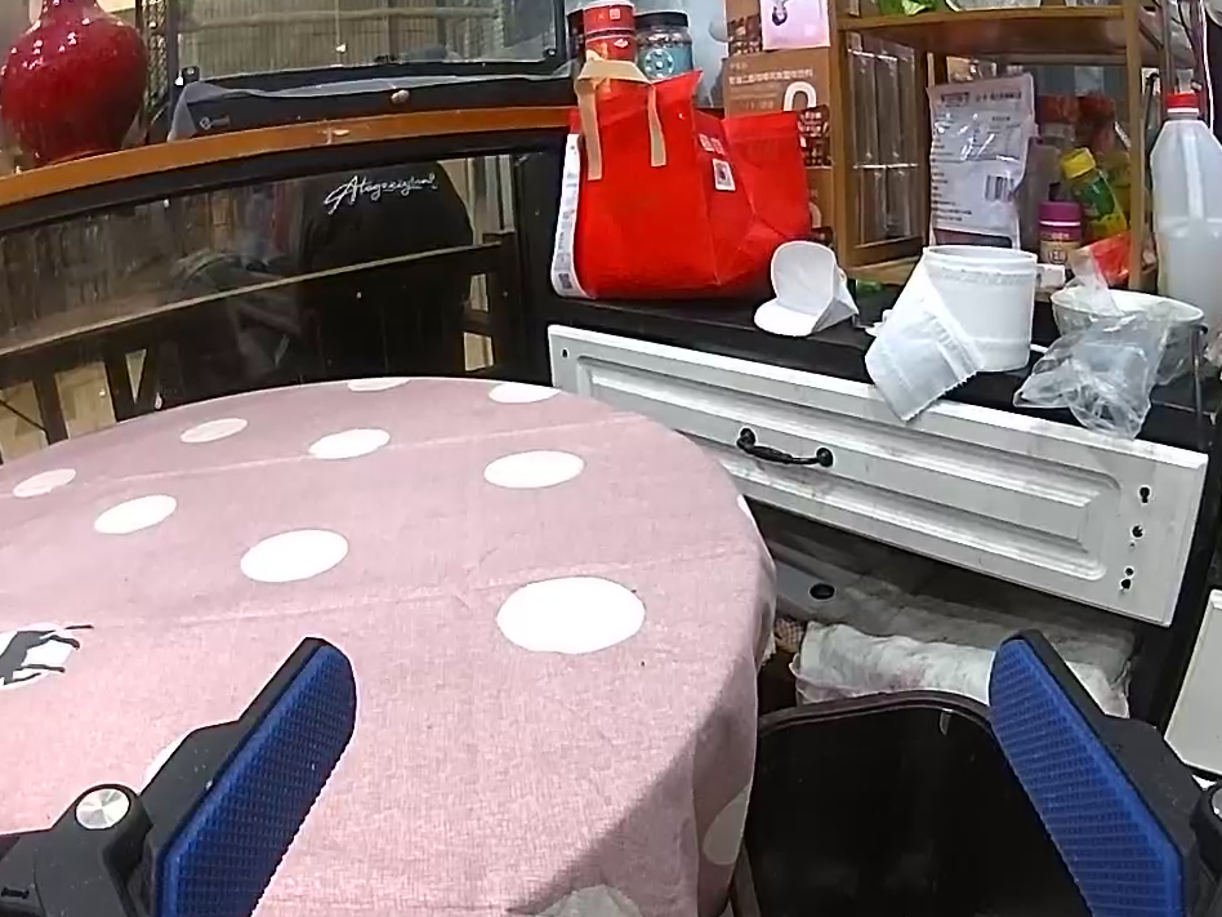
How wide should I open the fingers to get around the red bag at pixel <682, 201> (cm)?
29.5 cm

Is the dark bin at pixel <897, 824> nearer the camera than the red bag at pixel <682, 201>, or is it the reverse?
the dark bin

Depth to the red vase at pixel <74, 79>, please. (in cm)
71.1 cm

